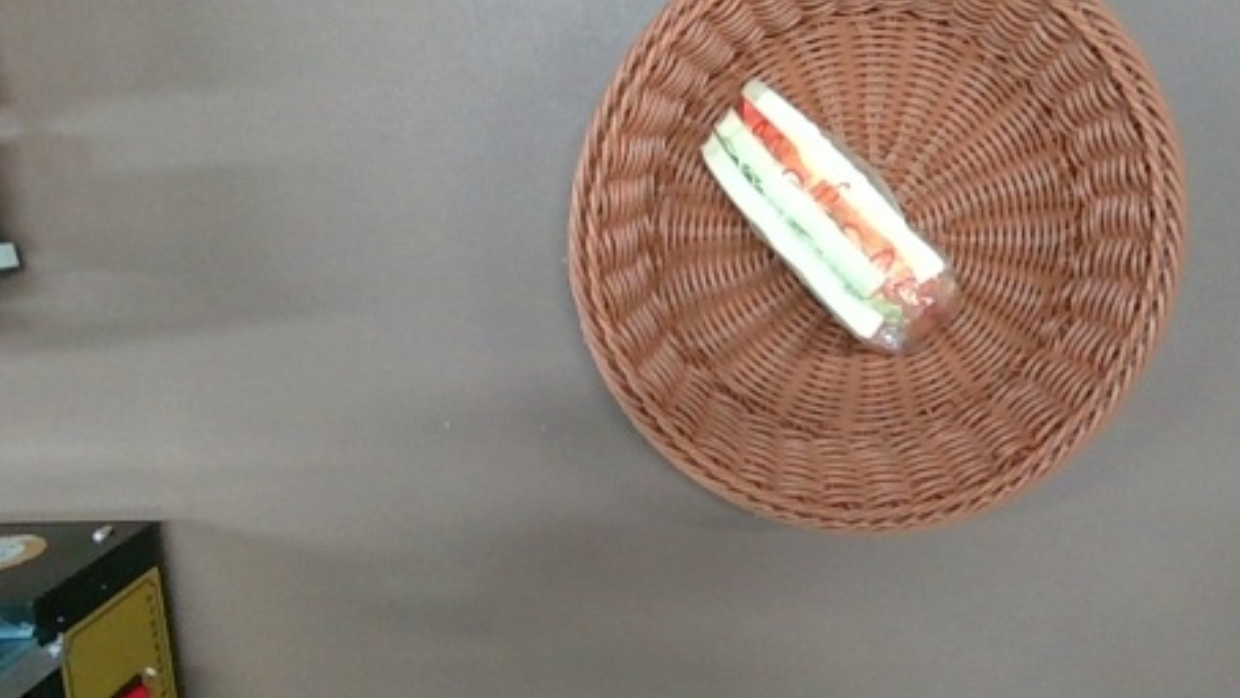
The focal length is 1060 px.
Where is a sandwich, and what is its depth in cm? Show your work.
Location: (827, 216)
Edges: (778, 255), (867, 175)
Size in the image = √((867 − 778)² + (255 − 175)²) = 120 px
True size ≈ 5.2 cm
Distance from the camera = focal length × true size / size in the image = 1060 × 5.2 / 120 = 45.9 cm
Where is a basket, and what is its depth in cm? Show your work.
Location: (1031, 126)
Edges: (570, 223), (1184, 223)
Size in the image = 1184 − 570 = 614 px
True size ≈ 29.3 cm
Distance from the camera = focal length × true size / size in the image = 1060 × 29.3 / 614 = 50.6 cm
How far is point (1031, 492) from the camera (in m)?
0.589
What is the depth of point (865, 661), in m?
0.612
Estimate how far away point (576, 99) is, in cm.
55.1
